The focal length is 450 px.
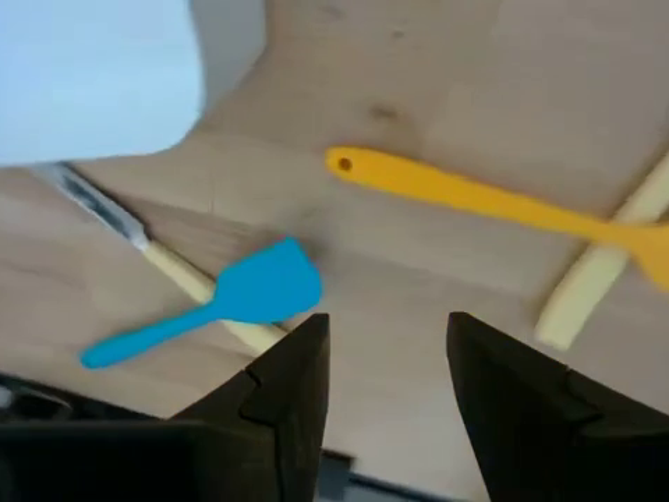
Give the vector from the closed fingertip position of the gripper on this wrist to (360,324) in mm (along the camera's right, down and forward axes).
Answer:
(2, 23, 151)

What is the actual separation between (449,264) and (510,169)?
0.056 meters

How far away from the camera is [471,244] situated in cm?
22.0

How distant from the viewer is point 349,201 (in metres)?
0.220

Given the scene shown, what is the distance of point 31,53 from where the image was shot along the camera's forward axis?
0.415 ft

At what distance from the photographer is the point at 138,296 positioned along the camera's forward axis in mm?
282

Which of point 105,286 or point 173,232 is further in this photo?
point 105,286

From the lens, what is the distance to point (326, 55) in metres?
0.186

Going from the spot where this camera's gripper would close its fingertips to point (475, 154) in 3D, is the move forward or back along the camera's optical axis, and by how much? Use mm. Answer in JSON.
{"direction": "forward", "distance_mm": 88}

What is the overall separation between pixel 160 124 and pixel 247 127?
0.085m

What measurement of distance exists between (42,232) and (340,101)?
0.198m

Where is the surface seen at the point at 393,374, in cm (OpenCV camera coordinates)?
(3.7, 7.7, 27.8)

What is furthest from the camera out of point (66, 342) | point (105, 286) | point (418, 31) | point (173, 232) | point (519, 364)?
point (66, 342)

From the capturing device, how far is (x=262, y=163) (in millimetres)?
218

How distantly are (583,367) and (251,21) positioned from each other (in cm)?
24.1

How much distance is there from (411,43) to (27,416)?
1.149ft

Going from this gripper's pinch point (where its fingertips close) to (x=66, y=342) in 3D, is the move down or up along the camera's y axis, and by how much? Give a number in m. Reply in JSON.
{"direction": "down", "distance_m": 0.045}

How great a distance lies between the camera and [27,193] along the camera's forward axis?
0.256 metres

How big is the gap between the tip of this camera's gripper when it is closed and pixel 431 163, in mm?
115

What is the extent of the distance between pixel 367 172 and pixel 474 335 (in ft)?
0.406

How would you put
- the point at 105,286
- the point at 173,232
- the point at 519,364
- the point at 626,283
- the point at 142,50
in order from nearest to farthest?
1. the point at 519,364
2. the point at 142,50
3. the point at 626,283
4. the point at 173,232
5. the point at 105,286

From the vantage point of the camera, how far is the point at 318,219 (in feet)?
0.749

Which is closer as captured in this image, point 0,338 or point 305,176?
point 305,176

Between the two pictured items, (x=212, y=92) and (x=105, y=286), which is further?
(x=105, y=286)

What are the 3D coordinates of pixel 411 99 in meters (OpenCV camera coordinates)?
(0.033, -0.064, 0.189)

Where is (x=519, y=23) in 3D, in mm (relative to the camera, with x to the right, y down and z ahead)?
(69, -86, 167)

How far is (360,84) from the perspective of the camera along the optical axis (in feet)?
0.624
